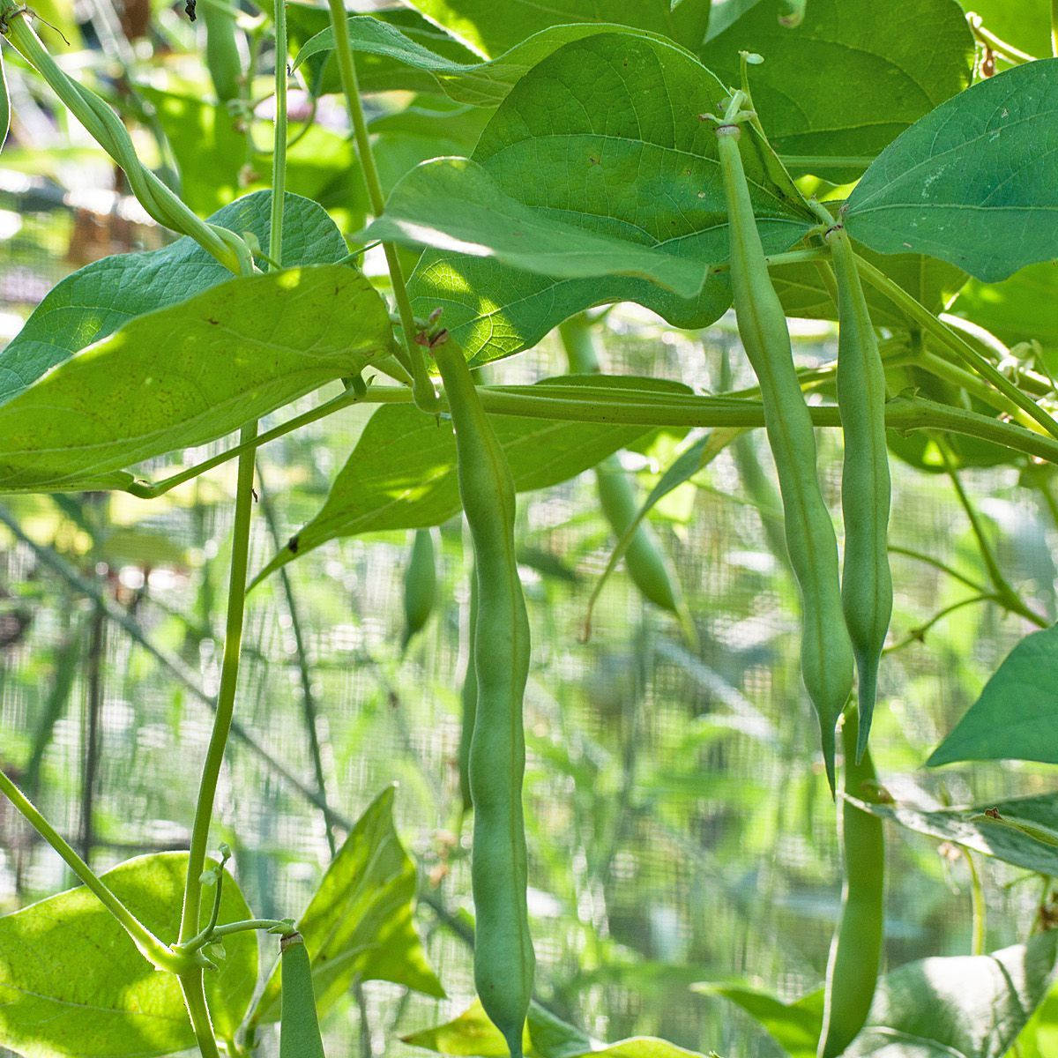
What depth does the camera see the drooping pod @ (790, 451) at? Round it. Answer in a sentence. In this image, the depth of the drooping pod @ (790, 451) is roughly 0.35 m.
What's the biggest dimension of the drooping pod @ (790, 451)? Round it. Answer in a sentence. A ruler laid along the drooping pod @ (790, 451) would read about 0.12 m.
